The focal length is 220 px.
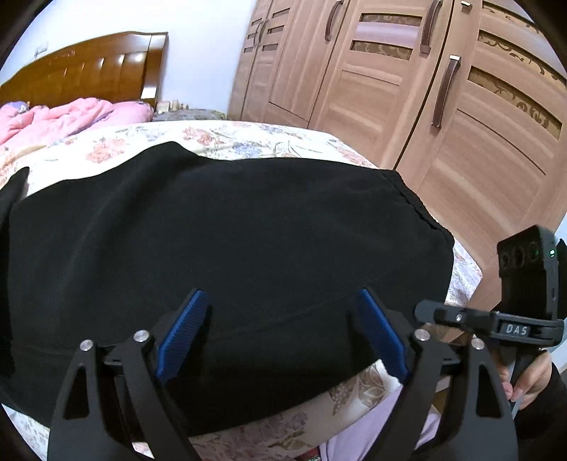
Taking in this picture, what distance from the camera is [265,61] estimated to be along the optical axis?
3.132 ft

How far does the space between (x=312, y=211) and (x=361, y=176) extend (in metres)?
0.133

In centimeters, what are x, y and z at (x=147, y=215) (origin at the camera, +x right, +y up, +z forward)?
(-11.9, 1.7, 16.4)

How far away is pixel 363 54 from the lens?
455 mm

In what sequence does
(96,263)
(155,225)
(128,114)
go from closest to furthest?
1. (96,263)
2. (155,225)
3. (128,114)

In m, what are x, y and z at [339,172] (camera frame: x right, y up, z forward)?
(0.079, 0.088, 0.295)

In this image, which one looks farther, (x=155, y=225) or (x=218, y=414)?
(x=155, y=225)

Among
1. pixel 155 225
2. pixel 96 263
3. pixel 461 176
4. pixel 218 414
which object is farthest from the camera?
pixel 461 176

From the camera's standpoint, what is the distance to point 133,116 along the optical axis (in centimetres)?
83.6

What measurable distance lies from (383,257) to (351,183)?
4.87 inches

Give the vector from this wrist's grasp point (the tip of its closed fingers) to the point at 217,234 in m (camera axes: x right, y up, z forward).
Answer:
(-0.053, 0.035, 0.038)

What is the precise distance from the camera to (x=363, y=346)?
126mm

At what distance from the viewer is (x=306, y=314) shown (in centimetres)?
13.5

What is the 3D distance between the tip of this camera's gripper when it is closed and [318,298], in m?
0.030

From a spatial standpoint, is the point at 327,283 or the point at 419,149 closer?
the point at 327,283

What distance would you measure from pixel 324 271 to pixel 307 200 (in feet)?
0.295

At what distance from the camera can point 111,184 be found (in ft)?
0.574

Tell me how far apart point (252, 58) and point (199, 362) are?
156.8 centimetres

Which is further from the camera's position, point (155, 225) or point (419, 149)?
point (419, 149)

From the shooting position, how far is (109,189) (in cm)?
17.0

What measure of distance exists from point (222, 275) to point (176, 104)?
1765mm

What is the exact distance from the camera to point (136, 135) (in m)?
0.325

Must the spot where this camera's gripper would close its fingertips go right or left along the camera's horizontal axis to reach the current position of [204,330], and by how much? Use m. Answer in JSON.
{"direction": "left", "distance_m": 0.046}

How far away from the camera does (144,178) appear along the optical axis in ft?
0.594

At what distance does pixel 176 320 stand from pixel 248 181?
0.174 m

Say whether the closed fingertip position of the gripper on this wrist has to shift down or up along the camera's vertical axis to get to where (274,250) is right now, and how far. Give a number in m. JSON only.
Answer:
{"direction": "up", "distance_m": 0.023}

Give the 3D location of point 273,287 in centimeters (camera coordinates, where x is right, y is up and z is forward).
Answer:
(-0.7, -3.6, 14.5)
